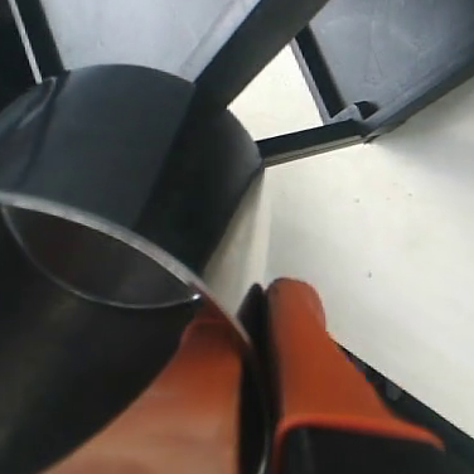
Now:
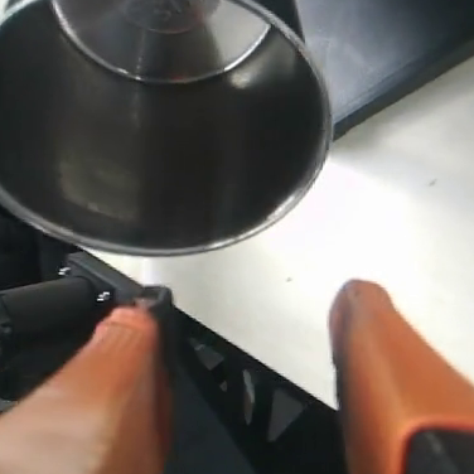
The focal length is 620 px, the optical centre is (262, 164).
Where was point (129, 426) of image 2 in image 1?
on the gripper
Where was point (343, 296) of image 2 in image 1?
on the gripper
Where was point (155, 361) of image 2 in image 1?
on the gripper
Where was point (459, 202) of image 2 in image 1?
out of view
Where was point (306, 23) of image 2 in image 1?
out of view
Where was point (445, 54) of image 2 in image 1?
out of view
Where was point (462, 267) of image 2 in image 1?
out of view
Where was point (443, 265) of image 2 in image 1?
out of view
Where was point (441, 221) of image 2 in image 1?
out of view
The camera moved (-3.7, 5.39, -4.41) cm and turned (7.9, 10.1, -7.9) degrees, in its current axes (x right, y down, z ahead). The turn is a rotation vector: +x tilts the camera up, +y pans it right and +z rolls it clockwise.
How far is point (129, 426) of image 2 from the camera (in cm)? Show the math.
Match in image 1: it moves with the camera, so can't triangulate
Depth by eye: about 8.0 cm
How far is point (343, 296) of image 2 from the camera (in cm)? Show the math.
Match in image 1: it moves with the camera, so can't triangulate
Depth by eye: about 11.2 cm
